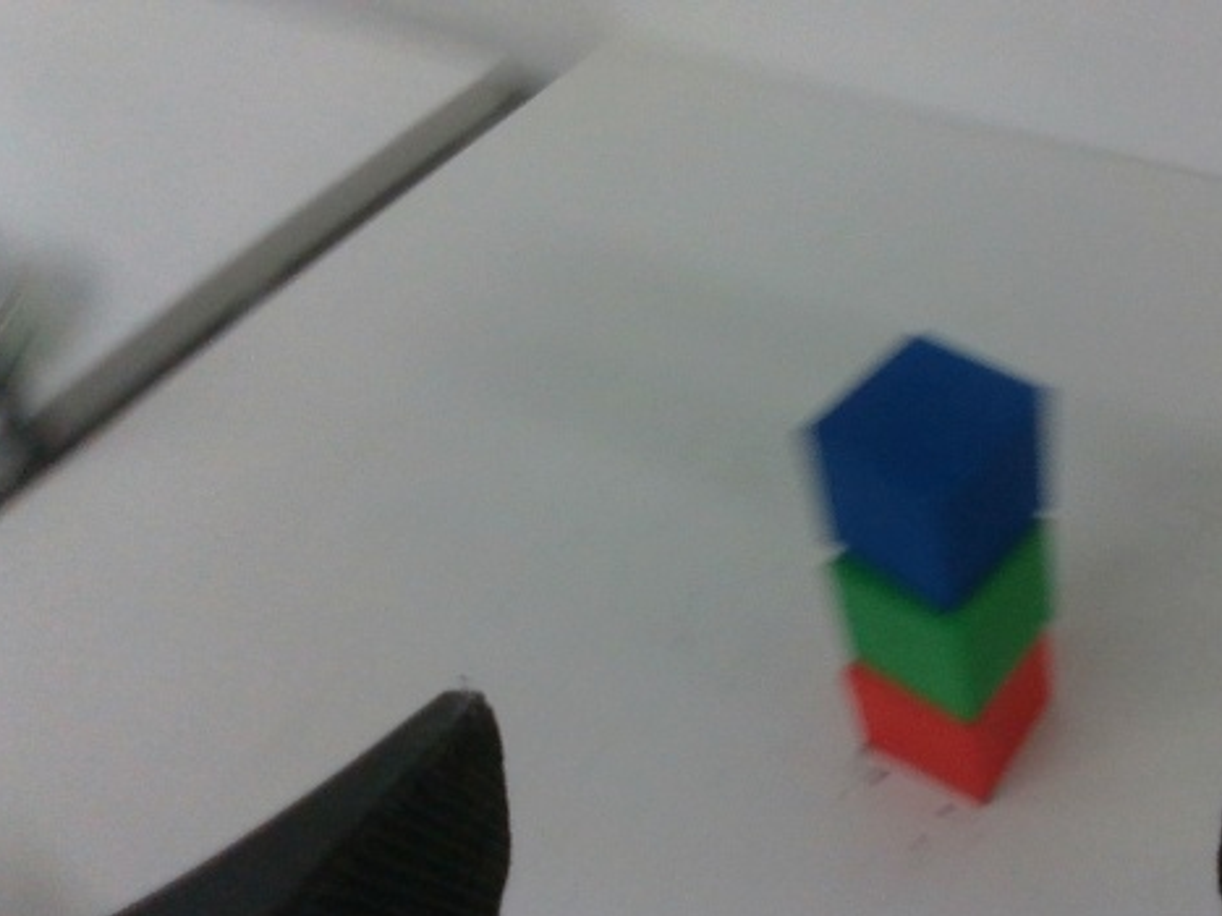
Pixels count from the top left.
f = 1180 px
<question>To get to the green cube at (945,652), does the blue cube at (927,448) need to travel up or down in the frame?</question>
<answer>down</answer>
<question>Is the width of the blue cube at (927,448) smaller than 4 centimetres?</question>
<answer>no</answer>
